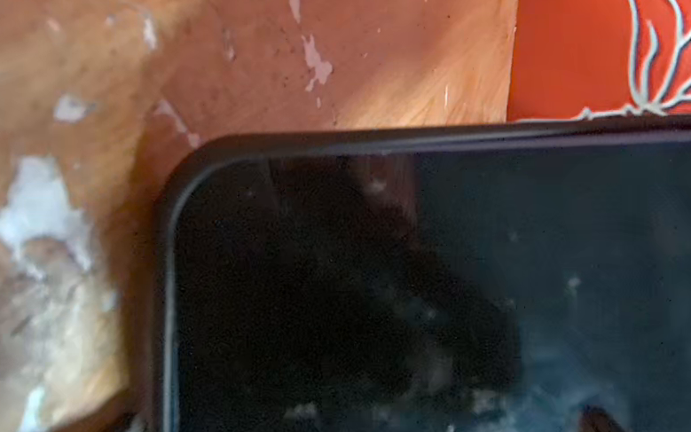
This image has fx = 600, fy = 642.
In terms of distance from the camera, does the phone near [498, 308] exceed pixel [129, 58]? Yes
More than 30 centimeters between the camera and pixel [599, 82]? Yes
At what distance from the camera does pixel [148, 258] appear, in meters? Estimated at 0.10 meters.
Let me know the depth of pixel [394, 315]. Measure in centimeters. Estimated at 10 centimeters.
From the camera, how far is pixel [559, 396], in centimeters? Depth: 11 centimeters.
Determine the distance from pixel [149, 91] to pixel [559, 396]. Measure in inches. 3 inches or so.
